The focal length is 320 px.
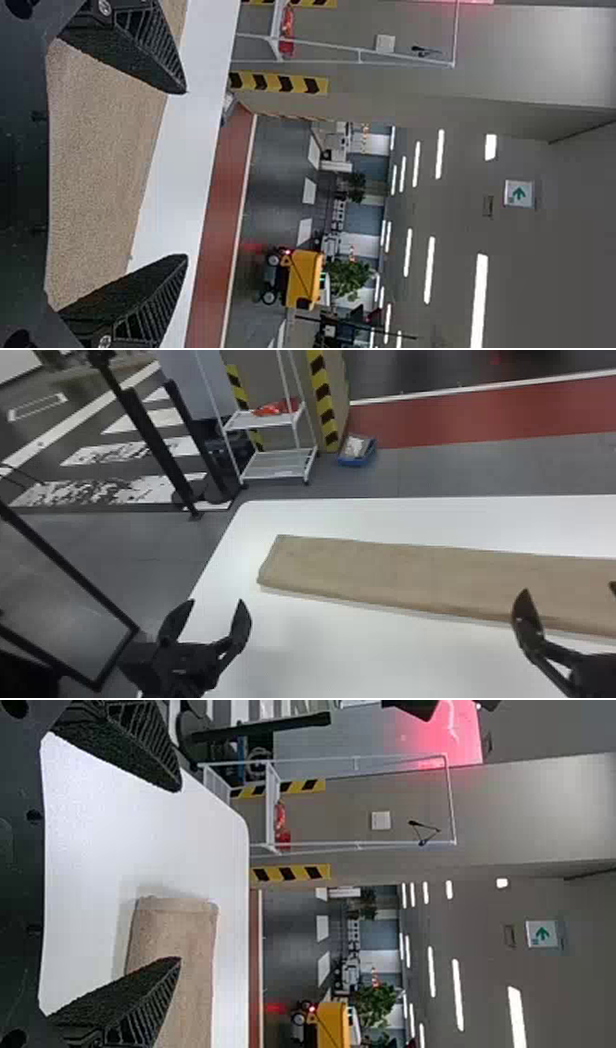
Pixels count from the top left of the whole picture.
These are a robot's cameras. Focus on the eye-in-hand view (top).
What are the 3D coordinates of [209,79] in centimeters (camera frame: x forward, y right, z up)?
(53.1, -17.4, 15.8)

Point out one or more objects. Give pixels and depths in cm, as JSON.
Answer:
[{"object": "towel", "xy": [102, 159], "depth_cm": 32.6}]

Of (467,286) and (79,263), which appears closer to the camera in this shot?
(79,263)

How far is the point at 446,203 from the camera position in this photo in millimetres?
5623

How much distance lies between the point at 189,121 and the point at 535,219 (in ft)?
10.582

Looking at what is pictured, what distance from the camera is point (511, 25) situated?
2073 millimetres

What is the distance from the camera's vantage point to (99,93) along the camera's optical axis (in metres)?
0.313

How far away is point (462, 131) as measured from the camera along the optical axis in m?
2.749

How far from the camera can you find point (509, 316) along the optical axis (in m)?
3.053

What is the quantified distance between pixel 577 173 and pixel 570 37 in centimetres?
99.1

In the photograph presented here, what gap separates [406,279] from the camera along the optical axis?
8.307m

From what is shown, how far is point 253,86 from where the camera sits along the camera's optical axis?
7.579 feet

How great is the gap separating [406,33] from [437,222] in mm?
4608

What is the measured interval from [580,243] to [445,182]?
12.066 feet

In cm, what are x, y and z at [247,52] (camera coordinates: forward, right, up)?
(227.6, -47.1, 86.8)

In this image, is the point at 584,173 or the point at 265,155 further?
the point at 265,155

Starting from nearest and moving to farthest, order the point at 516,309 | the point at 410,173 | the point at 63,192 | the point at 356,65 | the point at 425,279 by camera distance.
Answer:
the point at 63,192 < the point at 356,65 < the point at 516,309 < the point at 425,279 < the point at 410,173

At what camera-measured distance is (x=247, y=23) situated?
7.591ft
